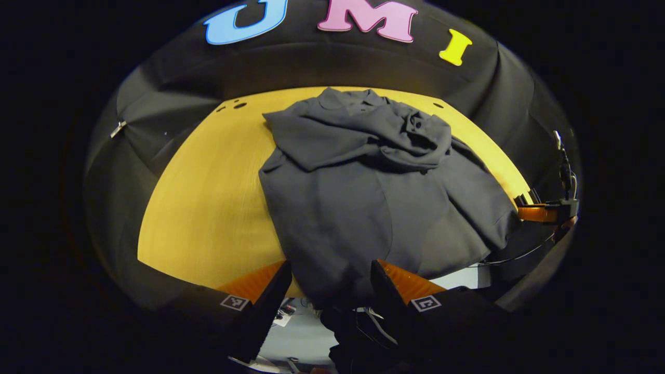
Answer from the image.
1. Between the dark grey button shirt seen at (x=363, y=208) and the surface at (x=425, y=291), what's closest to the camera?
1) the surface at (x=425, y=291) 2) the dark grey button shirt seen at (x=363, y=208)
1
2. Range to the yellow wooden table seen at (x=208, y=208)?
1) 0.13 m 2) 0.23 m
2
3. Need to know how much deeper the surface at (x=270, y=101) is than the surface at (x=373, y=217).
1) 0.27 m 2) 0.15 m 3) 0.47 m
1
